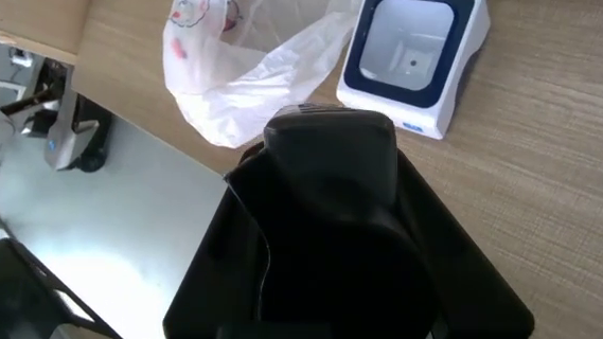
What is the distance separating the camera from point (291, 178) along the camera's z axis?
8.7cm

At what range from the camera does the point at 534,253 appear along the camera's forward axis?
0.282 meters

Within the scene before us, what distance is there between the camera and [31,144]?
2258 millimetres

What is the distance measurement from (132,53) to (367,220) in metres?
0.592

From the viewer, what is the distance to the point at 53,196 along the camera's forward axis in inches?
81.12

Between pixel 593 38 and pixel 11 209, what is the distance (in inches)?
120.41

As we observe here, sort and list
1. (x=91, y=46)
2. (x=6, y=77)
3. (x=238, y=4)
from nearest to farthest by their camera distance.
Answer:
(x=238, y=4) < (x=91, y=46) < (x=6, y=77)

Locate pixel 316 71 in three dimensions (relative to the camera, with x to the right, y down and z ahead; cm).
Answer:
(1.4, -9.2, 32.7)

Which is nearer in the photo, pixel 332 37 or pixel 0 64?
pixel 332 37

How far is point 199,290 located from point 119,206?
1913mm

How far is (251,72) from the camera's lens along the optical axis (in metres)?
0.336

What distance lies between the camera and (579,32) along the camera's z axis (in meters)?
0.279

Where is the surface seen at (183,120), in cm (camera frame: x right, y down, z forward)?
(-16.6, -7.0, 48.5)

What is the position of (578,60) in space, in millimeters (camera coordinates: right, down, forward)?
(217, -85, 278)

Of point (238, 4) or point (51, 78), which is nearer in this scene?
point (238, 4)

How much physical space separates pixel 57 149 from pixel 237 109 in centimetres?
164.7

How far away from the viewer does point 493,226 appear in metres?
0.298

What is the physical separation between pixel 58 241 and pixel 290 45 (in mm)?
2268

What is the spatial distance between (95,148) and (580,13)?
197.6 cm

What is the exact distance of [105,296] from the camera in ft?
5.700

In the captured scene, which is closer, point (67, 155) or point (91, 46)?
point (91, 46)

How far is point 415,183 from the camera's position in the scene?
0.103m

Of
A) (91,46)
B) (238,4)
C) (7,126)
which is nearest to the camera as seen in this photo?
(238,4)
